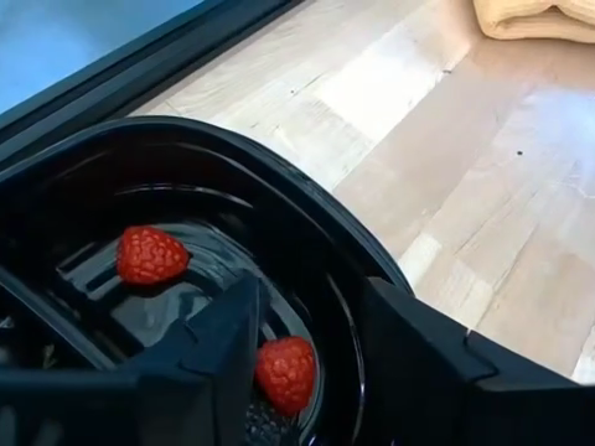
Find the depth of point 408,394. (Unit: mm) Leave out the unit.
73
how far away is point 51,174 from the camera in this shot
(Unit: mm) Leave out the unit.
126
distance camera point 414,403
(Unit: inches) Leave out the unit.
2.8
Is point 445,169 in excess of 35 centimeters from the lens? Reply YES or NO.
NO
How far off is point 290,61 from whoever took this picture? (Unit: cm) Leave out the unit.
24.1
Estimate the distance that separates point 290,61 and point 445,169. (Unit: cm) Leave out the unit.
11.1
